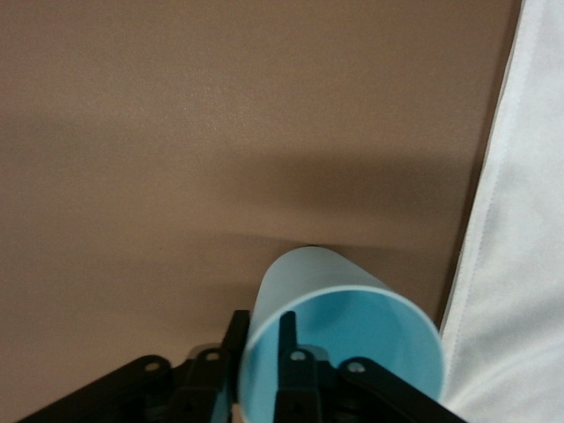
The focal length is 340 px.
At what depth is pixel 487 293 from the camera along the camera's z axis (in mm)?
204

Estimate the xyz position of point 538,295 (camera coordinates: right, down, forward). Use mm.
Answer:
(153, 48, 203)

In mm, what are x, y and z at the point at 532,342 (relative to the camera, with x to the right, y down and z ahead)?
(153, 78, 209)

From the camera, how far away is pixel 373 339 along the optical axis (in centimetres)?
18.1

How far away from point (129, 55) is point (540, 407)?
325 mm

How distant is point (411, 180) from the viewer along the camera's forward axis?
19.2 centimetres

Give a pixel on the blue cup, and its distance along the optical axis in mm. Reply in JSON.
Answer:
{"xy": [339, 339], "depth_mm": 198}

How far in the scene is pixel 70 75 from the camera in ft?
0.60

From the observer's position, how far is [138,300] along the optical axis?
210 millimetres

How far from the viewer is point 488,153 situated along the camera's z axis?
0.19 meters

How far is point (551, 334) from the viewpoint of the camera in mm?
208

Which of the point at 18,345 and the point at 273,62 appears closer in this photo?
the point at 273,62

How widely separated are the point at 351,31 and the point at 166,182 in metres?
0.13

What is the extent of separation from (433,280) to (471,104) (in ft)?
0.33

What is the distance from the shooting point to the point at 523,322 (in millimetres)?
207

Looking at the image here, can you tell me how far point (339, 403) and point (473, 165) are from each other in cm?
14.9

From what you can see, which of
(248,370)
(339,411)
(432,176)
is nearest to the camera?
(339,411)

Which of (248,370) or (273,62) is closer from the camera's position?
(248,370)
